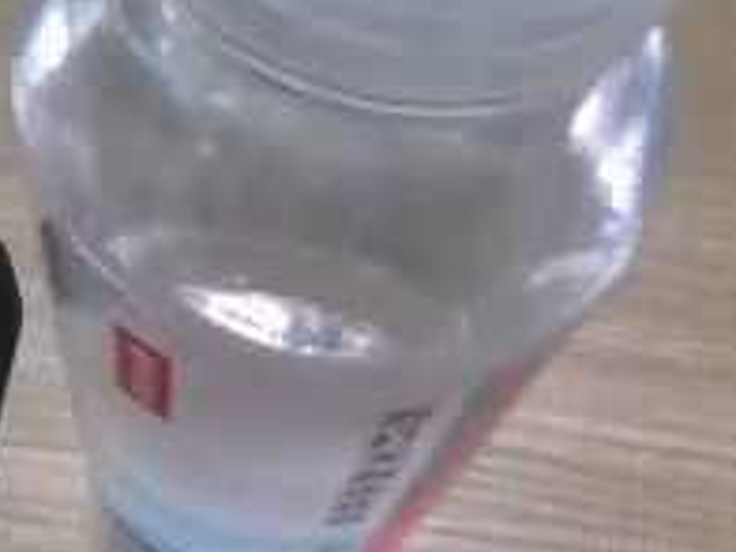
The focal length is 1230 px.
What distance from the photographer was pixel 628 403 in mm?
266

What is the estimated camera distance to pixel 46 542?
0.235 meters

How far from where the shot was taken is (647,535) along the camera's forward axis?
0.837 feet

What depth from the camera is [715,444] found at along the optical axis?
26.6cm

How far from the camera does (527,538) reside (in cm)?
25.0

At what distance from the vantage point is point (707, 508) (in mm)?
260

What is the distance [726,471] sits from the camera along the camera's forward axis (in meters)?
0.264
